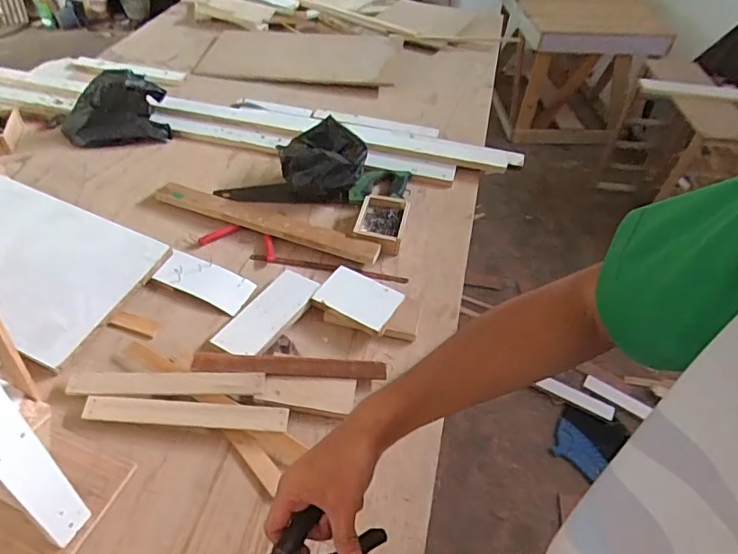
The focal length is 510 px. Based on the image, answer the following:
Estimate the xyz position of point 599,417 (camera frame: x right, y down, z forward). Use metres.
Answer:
(0.729, 0.448, 1.646)

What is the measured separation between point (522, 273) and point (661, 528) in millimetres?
1900

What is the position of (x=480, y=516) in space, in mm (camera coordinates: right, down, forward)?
(305, 659, 1409)

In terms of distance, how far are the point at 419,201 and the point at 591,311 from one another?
0.759m

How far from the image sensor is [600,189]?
106.37 inches

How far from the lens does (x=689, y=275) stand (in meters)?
0.348

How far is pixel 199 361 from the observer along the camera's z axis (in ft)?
2.510

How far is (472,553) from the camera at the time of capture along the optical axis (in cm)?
134.5

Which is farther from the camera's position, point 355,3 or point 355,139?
point 355,3

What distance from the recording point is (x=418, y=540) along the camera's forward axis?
65.1 cm

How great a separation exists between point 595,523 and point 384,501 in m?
0.380

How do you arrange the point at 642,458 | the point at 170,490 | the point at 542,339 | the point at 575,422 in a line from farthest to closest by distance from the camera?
the point at 575,422
the point at 170,490
the point at 542,339
the point at 642,458

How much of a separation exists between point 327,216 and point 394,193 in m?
0.174

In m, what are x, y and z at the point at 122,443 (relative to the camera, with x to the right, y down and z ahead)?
(-0.346, 0.234, 0.698)

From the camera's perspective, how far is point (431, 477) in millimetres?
698

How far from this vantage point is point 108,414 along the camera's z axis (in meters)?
0.706

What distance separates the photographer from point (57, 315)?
0.815 metres

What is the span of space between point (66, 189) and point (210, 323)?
53.4 centimetres

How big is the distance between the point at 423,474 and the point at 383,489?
0.195 ft

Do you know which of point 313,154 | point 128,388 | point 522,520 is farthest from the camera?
point 522,520

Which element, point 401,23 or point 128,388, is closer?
point 128,388

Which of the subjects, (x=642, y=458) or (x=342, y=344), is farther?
(x=342, y=344)

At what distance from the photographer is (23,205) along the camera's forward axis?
0.961 meters
